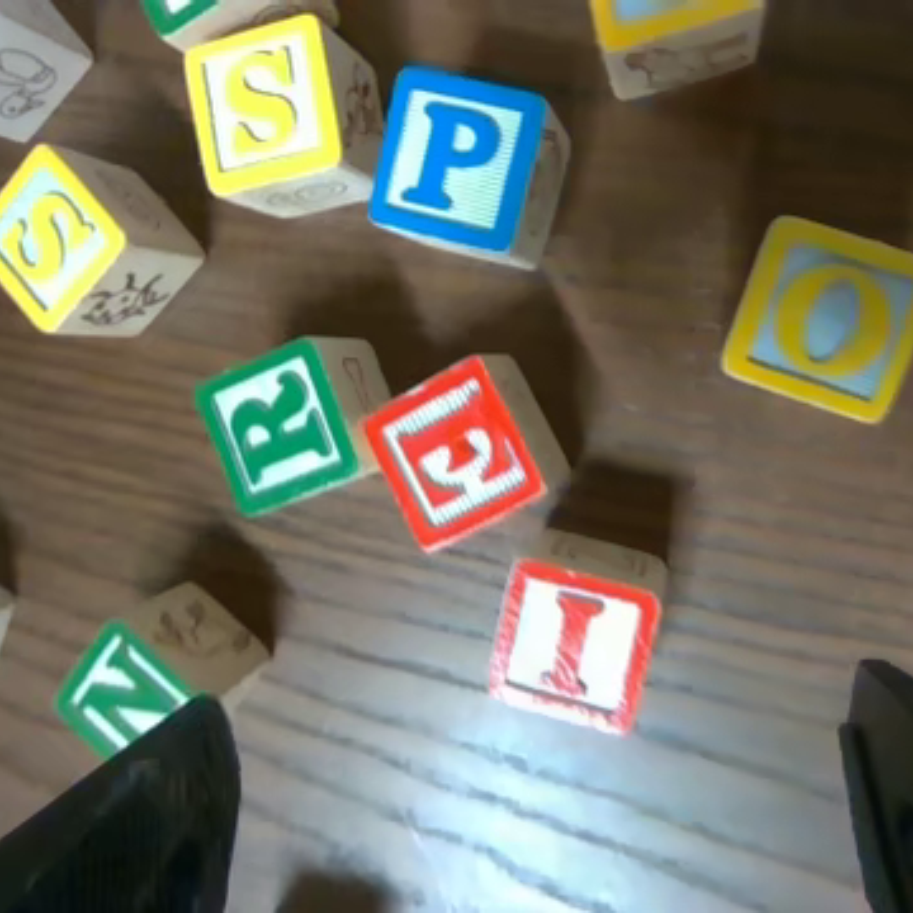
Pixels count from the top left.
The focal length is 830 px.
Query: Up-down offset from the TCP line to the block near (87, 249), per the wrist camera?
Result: 38 millimeters up
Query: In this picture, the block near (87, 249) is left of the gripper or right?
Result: left
